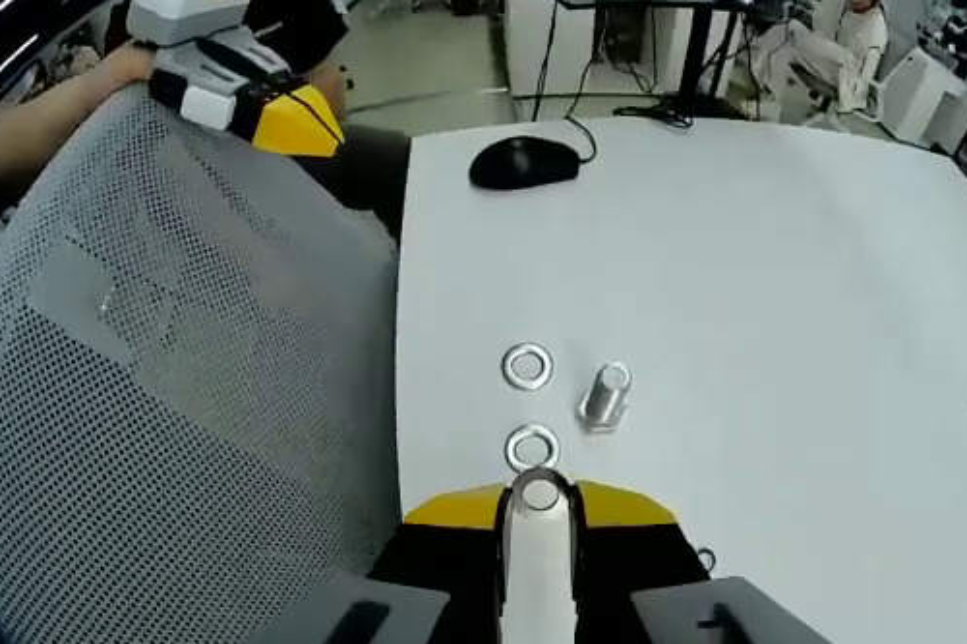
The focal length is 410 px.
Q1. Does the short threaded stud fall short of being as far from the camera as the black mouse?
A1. yes

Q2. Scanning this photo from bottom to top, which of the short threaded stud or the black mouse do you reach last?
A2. the black mouse

